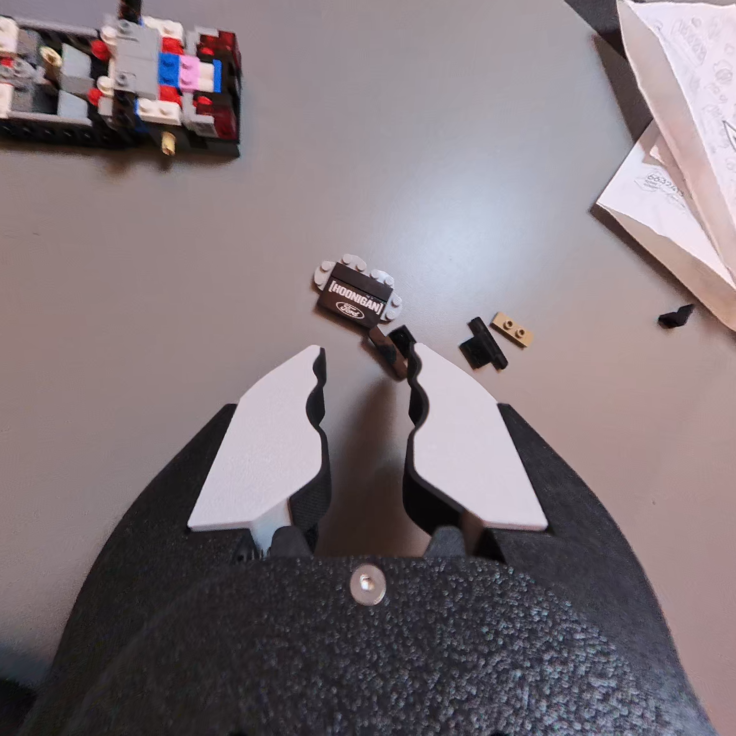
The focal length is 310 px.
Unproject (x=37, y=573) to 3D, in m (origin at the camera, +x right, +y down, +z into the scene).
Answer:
(-0.140, 0.087, 0.131)

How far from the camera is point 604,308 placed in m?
0.181

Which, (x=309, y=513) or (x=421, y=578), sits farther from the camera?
(x=309, y=513)

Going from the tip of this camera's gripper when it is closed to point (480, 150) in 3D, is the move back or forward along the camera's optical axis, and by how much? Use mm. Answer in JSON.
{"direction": "forward", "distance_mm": 36}

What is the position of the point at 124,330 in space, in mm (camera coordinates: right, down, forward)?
(-115, -18, 145)

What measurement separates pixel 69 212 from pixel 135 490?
0.134 meters

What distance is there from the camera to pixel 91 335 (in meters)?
0.143

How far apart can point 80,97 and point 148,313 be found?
10.8cm

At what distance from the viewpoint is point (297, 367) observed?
0.110 metres

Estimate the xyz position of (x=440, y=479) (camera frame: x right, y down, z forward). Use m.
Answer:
(0.017, 0.026, 0.071)

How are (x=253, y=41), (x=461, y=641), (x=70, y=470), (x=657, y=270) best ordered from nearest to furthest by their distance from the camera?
(x=461, y=641) < (x=70, y=470) < (x=253, y=41) < (x=657, y=270)

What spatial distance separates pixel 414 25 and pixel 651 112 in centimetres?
15.0

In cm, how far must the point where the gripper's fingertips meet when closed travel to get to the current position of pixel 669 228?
18.8

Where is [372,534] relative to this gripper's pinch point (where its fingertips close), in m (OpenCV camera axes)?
(0.002, 0.090, 0.007)

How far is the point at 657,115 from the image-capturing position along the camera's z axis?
182 millimetres

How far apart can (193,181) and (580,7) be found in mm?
268

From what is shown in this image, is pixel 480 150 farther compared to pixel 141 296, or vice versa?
pixel 480 150

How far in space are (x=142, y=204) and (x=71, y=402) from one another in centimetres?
10.0

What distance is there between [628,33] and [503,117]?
0.289 ft

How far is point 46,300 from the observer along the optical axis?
0.142 metres

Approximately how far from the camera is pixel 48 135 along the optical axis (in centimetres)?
14.3

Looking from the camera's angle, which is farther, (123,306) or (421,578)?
(123,306)

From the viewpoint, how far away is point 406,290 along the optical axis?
166 mm

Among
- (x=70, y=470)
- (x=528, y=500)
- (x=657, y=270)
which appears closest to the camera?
(x=528, y=500)

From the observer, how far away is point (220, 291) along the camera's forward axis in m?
0.153

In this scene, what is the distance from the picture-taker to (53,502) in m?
0.134

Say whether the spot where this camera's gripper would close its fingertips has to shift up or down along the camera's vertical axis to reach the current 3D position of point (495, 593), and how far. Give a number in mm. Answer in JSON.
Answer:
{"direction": "down", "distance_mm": 44}
